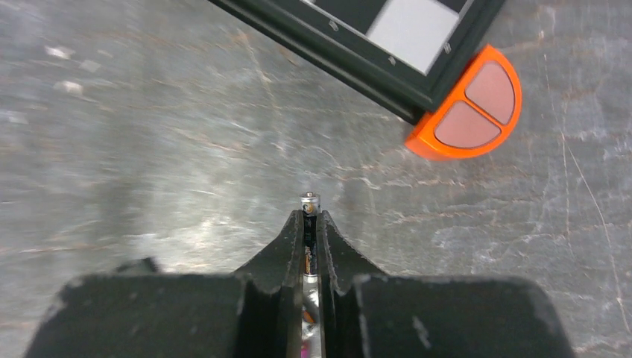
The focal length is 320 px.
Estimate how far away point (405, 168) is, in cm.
20.3
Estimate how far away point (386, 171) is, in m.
0.203
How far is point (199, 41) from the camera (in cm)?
20.8
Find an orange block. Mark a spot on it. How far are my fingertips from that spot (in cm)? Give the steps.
Where the fingertips would meet: at (310, 216), depth ≈ 15.0 cm
Orange block: at (459, 132), depth ≈ 17.0 cm
Ahead = object depth - fingertip depth = 17.0 - 15.0 = 2.0 cm
Right of the fingertips ≈ 7.9 cm
Down from the fingertips ≈ -4.2 cm
Straight-line distance = √(ahead² + right² + down²) = √(2.0² + 7.9² + (-4.2)²) = 9.2 cm
